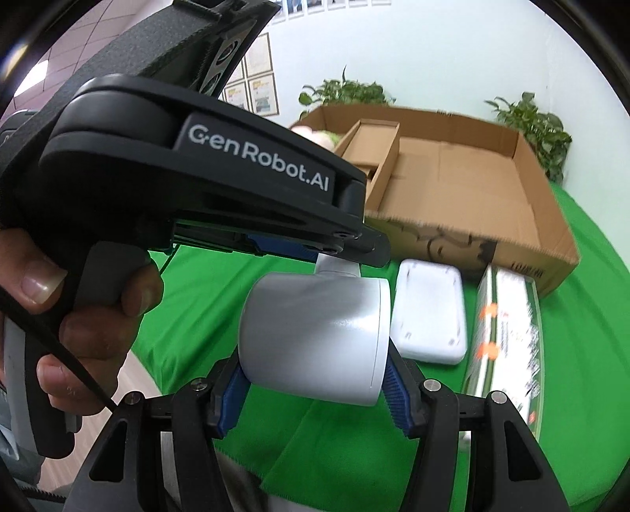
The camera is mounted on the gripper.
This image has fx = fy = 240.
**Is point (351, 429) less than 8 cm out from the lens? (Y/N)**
N.

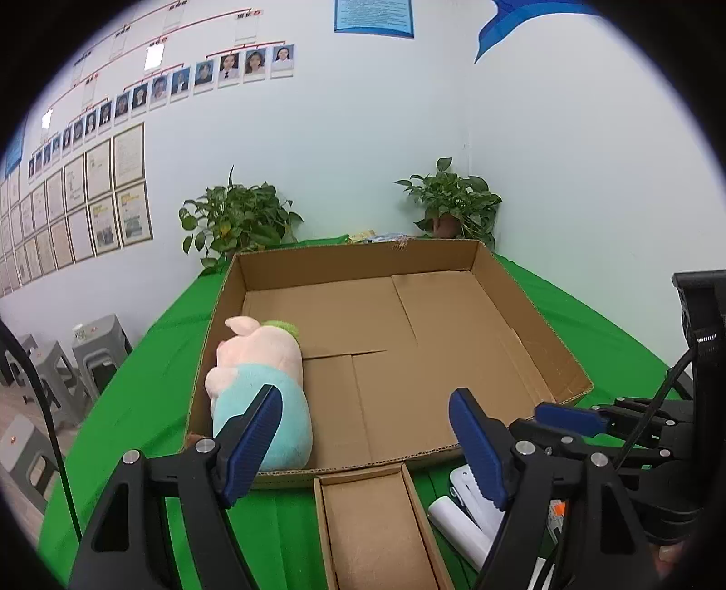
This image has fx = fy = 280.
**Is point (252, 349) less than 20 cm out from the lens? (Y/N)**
N.

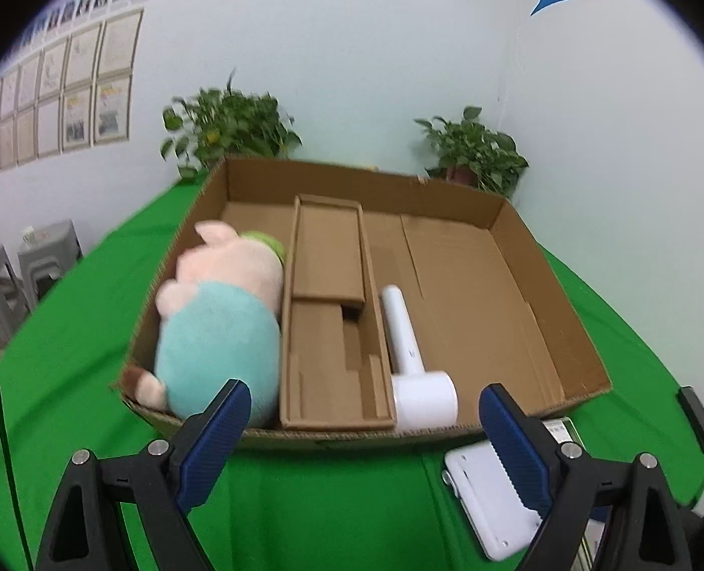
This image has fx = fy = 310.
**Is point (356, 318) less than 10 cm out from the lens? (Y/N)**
N.

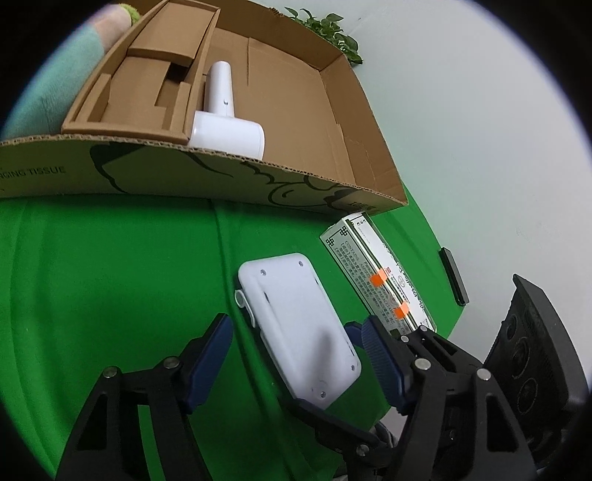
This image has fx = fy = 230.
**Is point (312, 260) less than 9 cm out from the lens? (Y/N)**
N.

